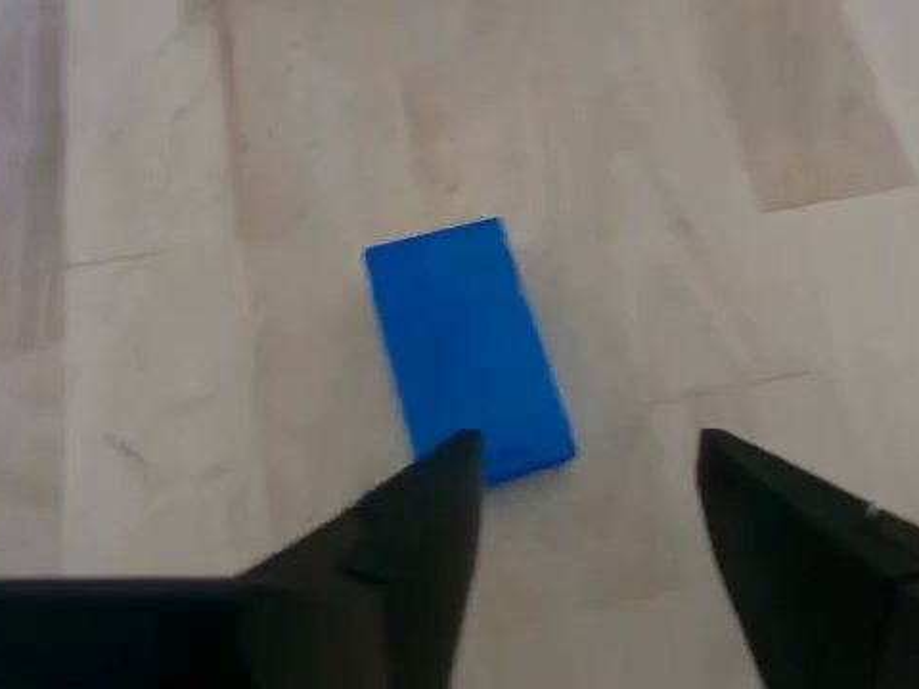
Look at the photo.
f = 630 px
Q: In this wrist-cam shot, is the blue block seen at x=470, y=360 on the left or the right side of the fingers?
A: left
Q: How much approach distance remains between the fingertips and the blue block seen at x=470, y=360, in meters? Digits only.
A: 0.035
